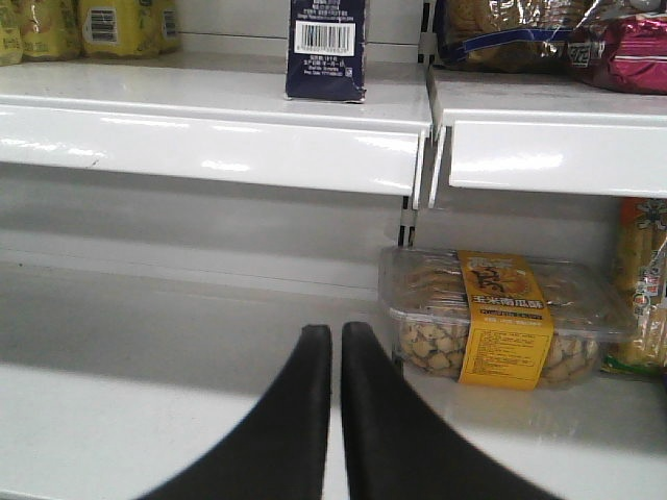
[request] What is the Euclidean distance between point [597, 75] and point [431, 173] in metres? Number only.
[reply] 0.167
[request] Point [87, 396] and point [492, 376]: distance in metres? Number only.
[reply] 0.396
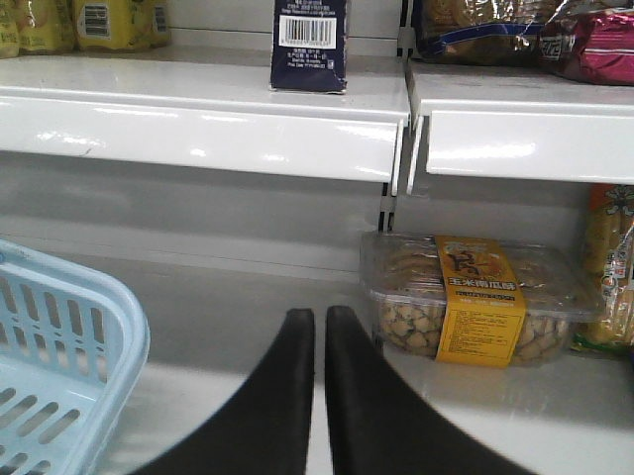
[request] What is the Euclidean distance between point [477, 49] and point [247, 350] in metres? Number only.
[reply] 0.382
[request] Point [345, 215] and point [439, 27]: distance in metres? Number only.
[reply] 0.265
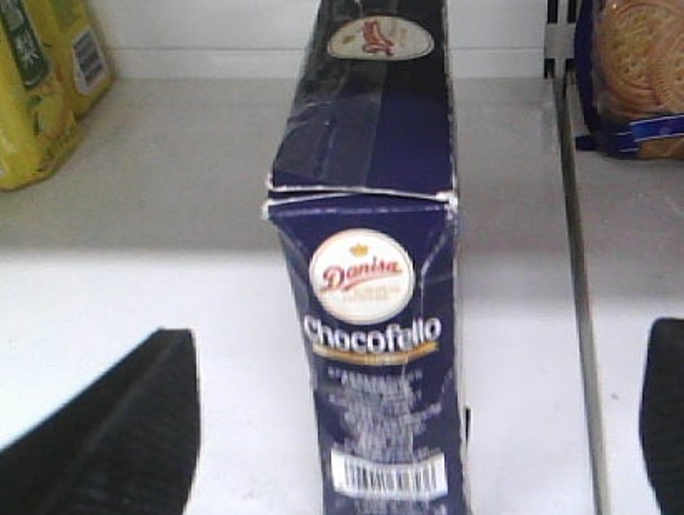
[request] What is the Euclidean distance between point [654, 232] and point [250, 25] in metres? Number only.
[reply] 0.268
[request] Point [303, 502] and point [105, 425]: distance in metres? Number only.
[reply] 0.178
